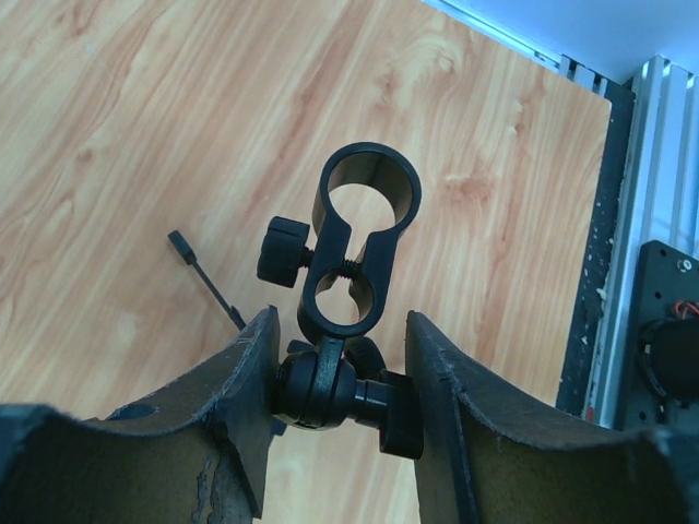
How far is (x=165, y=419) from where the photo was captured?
0.223 ft

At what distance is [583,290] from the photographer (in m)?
0.40

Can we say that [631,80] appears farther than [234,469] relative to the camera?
Yes

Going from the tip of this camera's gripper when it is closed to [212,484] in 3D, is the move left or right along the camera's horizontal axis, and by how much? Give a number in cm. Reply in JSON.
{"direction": "left", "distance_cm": 1.9}

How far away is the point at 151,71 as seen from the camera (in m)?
0.34

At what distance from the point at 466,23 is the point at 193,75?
274 millimetres

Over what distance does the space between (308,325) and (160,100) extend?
26.9 cm

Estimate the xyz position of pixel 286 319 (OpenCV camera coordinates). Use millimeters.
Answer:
(-41, 38, 311)

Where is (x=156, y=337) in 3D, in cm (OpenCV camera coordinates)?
(-11.8, 4.7, 28.8)

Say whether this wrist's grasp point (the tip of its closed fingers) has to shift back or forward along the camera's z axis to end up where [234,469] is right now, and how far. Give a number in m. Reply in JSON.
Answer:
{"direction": "back", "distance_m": 0.065}

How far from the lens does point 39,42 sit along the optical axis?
32.0 cm

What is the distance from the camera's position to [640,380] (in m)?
0.36

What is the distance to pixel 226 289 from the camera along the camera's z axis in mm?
307

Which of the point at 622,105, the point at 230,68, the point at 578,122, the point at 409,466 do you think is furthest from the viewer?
the point at 622,105

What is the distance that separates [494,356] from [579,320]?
100 mm

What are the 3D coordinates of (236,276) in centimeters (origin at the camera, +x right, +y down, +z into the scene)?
(-7.4, 1.0, 31.1)

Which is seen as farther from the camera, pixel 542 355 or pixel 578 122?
pixel 578 122

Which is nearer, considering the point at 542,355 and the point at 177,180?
the point at 177,180

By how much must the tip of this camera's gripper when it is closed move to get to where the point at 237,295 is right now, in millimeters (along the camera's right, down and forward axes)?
(-71, 3, 158)

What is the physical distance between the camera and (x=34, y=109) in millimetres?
306

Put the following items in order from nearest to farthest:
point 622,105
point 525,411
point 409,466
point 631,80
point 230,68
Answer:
point 525,411 < point 409,466 < point 230,68 < point 622,105 < point 631,80

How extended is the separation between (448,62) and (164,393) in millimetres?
398

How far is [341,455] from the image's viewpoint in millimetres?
297

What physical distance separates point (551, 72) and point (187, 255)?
14.39 inches

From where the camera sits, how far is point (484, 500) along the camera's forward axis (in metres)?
0.07

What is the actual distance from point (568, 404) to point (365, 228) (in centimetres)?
20.9

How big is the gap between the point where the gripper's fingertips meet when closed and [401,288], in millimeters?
194
